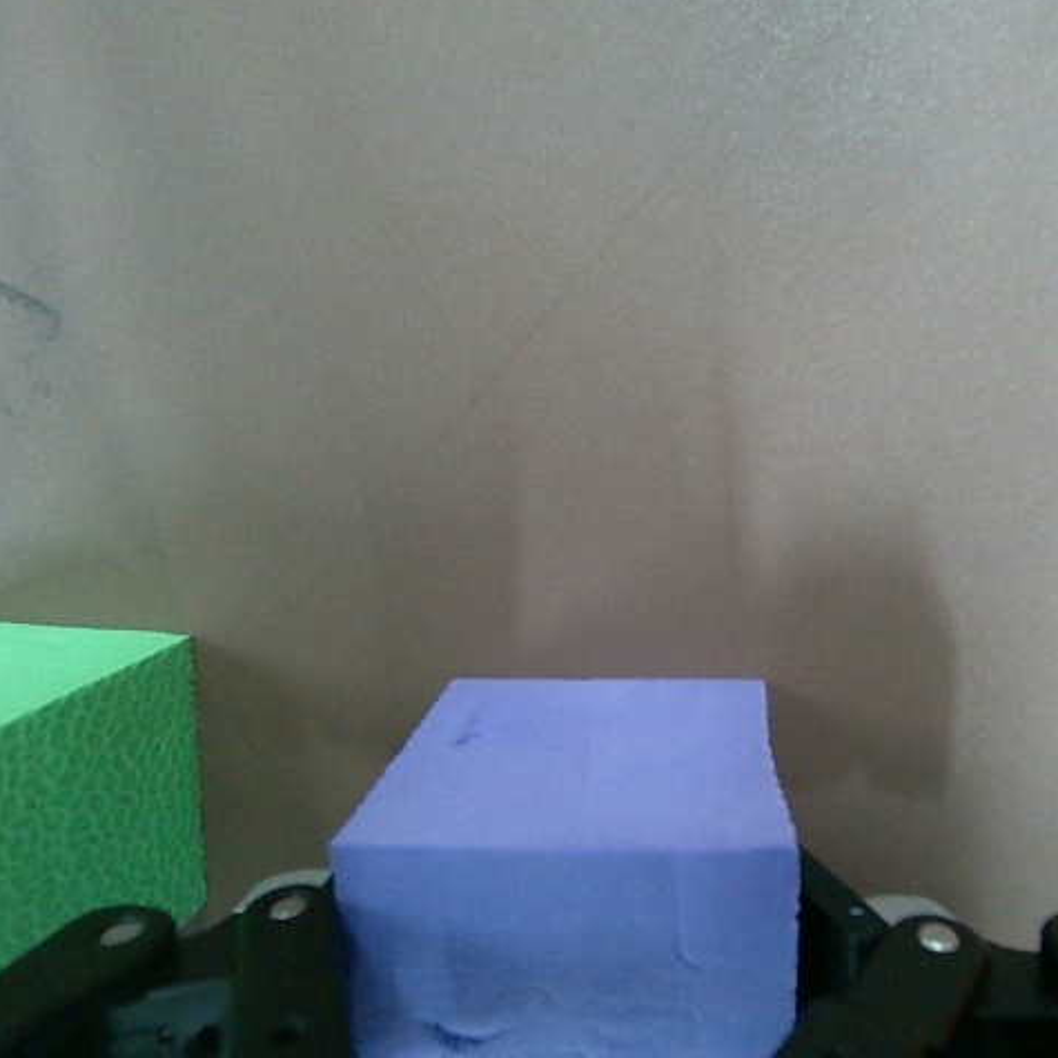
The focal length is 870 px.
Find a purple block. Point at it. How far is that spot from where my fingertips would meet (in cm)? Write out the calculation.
Where the fingertips would meet: at (587, 859), depth ~ 16.4 cm
Purple block: at (569, 867), depth ~ 11.0 cm
Forward = object depth - fingertip depth = 11.0 - 16.4 = -5.4 cm
Right of the fingertips ~ 0.1 cm
Down from the fingertips ~ -2.0 cm
Distance = sqrt(forward**2 + right**2 + down**2) = sqrt((-5.4)**2 + 0.1**2 + (-2.0)**2) = 5.8 cm
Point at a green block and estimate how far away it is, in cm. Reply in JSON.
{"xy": [59, 729], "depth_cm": 13.8}
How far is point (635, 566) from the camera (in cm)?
16.0
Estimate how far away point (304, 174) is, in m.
0.153
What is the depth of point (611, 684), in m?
0.160
